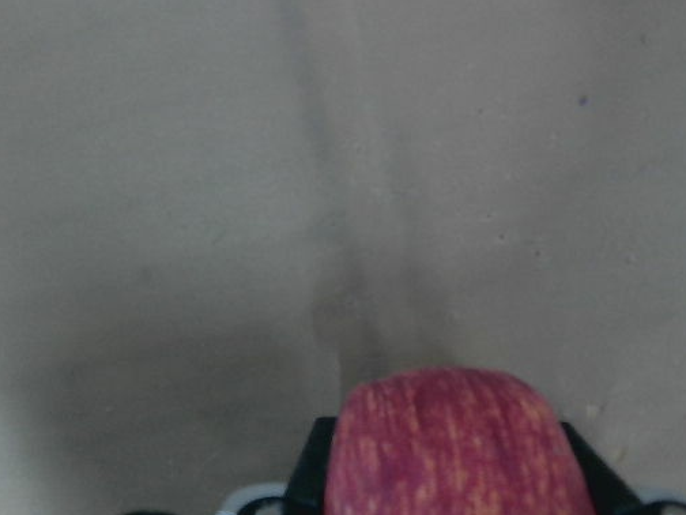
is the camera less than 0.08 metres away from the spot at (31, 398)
No.
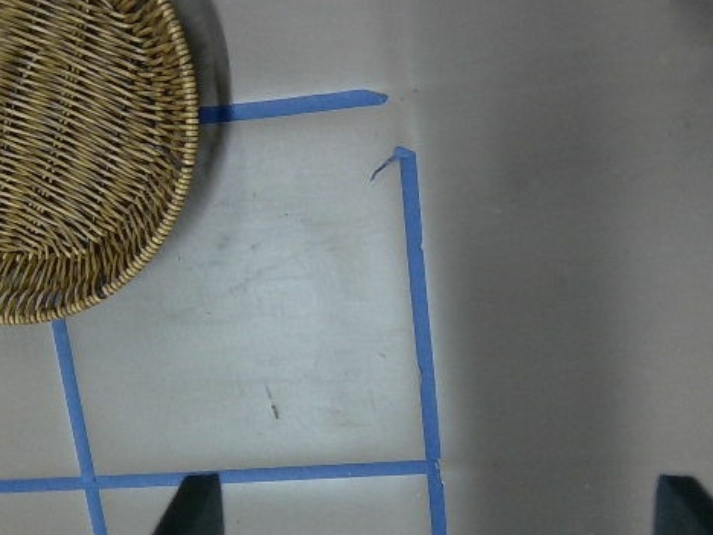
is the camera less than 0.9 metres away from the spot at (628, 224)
Yes.
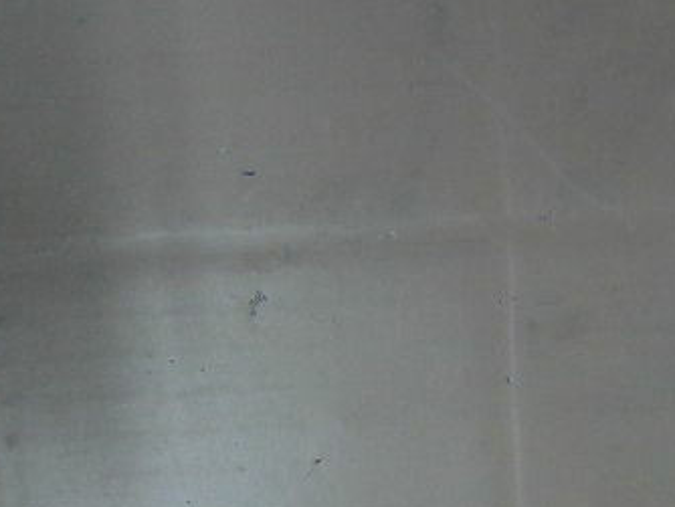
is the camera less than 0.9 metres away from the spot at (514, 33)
Yes.
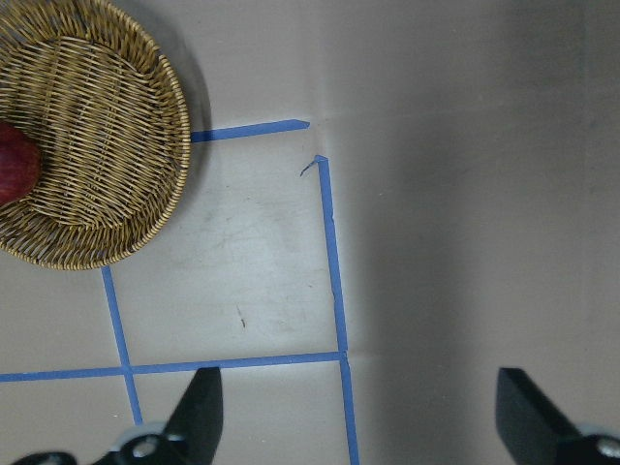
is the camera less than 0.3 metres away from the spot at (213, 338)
No.
